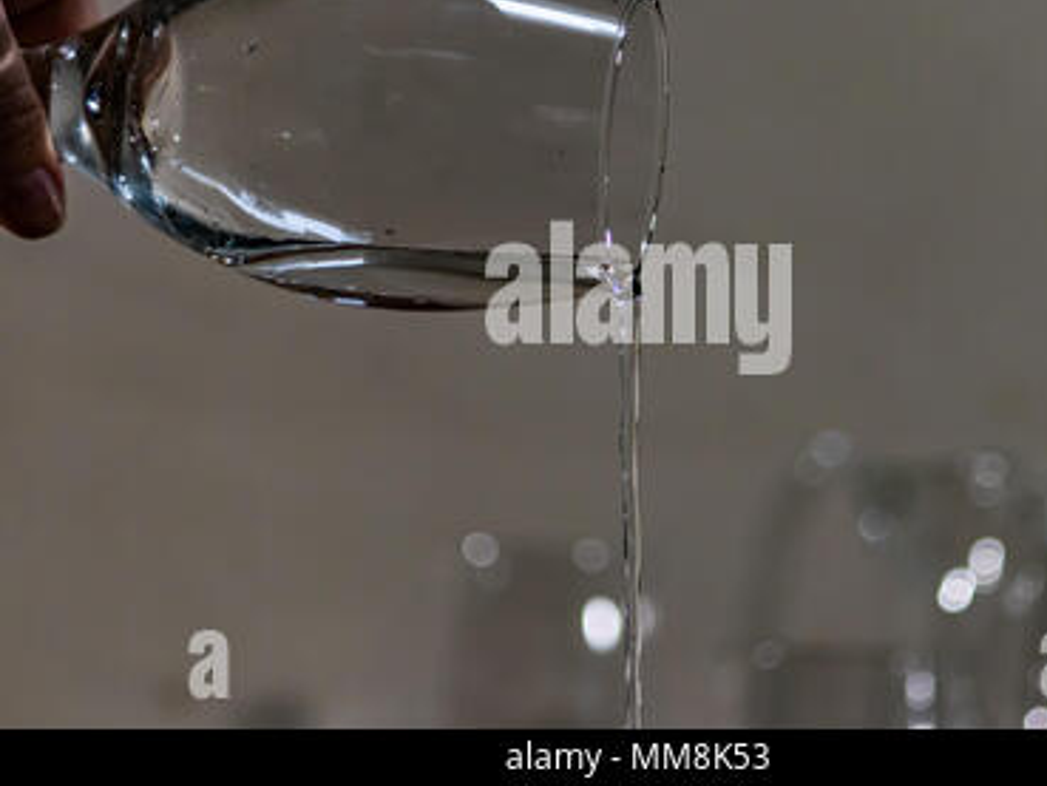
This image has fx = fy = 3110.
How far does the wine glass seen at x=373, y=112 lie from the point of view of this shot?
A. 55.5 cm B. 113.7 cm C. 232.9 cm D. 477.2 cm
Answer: A.
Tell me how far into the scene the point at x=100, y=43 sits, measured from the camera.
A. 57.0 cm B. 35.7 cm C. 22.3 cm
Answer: A.
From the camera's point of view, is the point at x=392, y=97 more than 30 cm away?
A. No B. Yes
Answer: B.
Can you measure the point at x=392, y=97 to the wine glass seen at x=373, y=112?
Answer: 0.4 cm.
